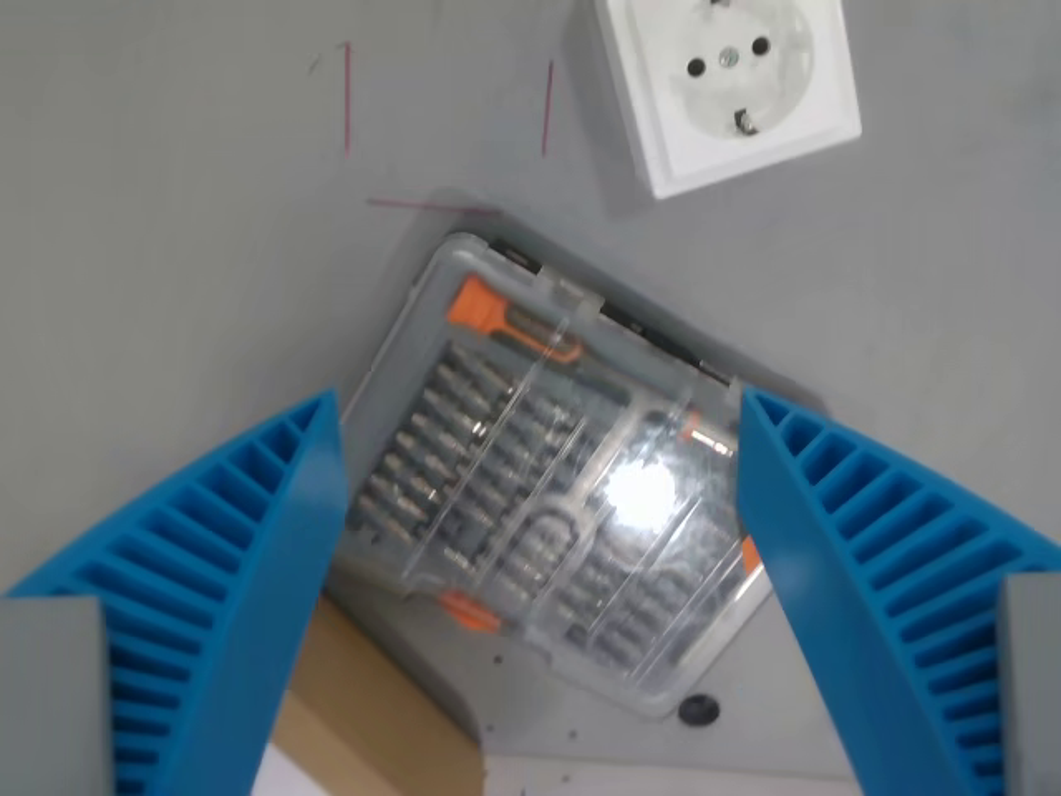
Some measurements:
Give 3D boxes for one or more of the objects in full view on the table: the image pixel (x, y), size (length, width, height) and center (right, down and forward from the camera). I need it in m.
screwdriver bit set case: [521, 460]; [0.168, 0.136, 0.022]; [0.014, 0.034, 0.374] m

